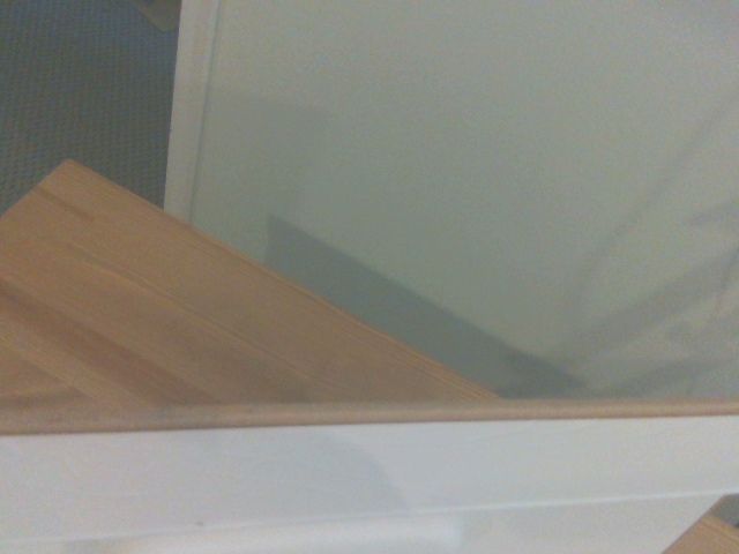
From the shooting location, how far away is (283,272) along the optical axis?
1126mm

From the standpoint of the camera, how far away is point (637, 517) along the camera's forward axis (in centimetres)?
32.2

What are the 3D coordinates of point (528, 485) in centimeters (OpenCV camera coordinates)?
(5.3, 6.6, 23.1)

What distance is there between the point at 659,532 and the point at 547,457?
0.489ft

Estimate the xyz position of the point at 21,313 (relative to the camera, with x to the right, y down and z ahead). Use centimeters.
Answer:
(-26.1, 2.1, 53.4)

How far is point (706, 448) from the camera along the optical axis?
258 mm

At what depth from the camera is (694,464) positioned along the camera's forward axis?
0.828 ft

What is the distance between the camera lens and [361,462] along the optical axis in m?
0.220

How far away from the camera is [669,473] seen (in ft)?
0.811

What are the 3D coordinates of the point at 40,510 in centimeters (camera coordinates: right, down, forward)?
(-8.7, 6.1, 19.0)

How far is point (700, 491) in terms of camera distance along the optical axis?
0.249m

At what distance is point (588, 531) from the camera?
31.7cm

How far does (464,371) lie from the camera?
108.7cm
